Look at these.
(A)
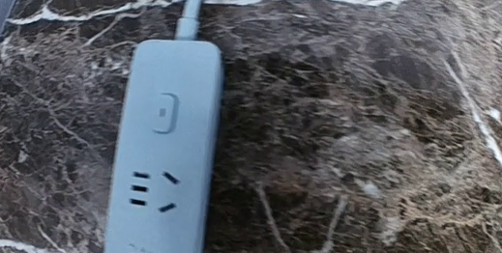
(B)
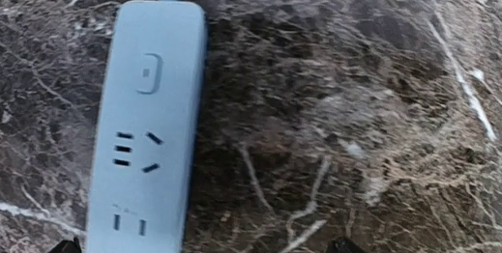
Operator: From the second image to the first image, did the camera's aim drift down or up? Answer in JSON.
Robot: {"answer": "up"}
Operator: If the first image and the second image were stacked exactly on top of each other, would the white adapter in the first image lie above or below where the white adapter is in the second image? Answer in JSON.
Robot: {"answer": "below"}
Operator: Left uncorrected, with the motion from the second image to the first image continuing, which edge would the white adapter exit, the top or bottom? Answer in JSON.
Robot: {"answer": "bottom"}
